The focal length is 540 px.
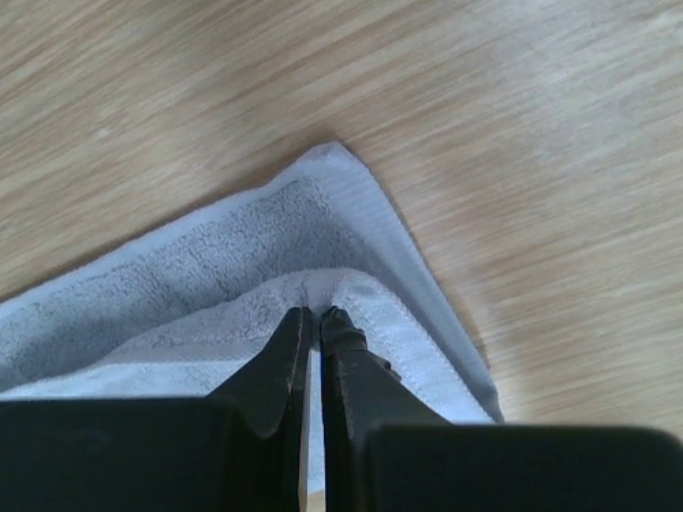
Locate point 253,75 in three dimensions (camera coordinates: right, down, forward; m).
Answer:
(-0.024, -0.049, 0.144)

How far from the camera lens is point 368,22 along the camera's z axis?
0.445 ft

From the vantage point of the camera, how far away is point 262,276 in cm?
17.8

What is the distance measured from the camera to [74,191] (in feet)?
0.544

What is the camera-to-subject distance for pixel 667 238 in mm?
170

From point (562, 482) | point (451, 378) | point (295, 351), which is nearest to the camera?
point (562, 482)

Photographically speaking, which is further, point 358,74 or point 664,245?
point 664,245

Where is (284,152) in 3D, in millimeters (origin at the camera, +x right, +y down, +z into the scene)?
(-17, -30, 157)

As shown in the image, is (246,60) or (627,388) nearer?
(246,60)

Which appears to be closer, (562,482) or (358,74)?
(562,482)

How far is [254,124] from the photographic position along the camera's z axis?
0.152 m

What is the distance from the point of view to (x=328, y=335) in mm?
117

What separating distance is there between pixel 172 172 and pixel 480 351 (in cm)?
12.6

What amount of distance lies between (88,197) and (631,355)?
199mm

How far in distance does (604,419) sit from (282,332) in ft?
0.293

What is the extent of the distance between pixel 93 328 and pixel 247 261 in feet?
0.222

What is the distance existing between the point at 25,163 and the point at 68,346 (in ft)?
0.240

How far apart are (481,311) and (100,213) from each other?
0.133 m

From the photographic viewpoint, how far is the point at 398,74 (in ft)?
0.469

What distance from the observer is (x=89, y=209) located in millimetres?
170

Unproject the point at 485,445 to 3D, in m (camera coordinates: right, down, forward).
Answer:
(0.009, 0.012, 0.033)

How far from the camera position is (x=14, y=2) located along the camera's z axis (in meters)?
0.134

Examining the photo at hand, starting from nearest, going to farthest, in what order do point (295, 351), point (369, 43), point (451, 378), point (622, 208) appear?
point (295, 351) → point (369, 43) → point (622, 208) → point (451, 378)
